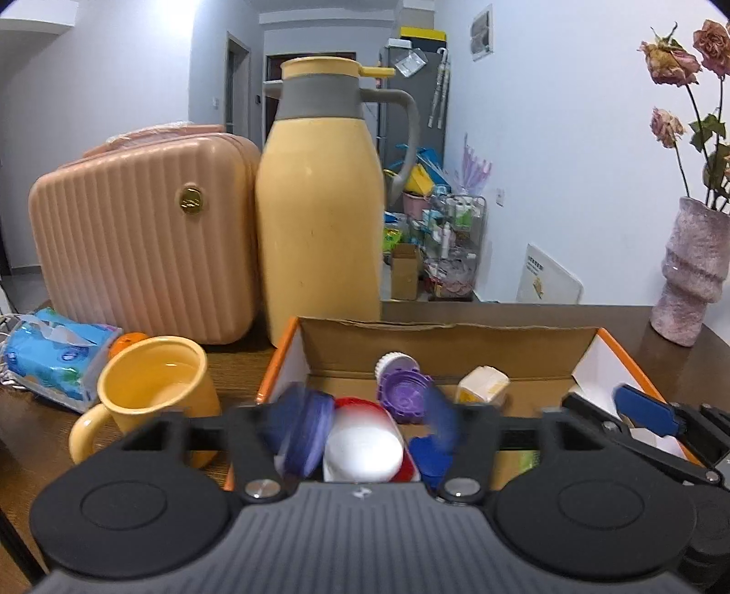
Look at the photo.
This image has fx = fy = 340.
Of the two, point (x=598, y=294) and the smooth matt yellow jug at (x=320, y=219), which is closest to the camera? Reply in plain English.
That's the smooth matt yellow jug at (x=320, y=219).
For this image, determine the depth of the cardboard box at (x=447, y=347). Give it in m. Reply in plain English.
Looks like 0.33 meters.
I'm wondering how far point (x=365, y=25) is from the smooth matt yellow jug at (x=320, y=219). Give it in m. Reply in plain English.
That's roughly 4.64 meters.
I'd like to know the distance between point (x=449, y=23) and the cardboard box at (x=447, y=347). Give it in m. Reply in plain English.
~3.09 meters
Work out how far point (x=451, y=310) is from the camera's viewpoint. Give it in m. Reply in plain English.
It's about 0.48 meters away.
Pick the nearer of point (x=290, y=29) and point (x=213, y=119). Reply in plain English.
Point (x=213, y=119) is the nearer one.
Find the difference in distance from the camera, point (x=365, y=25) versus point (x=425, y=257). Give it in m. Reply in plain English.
Point (x=365, y=25) sits 1.09 meters further back.
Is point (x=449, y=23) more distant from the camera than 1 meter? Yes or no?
yes
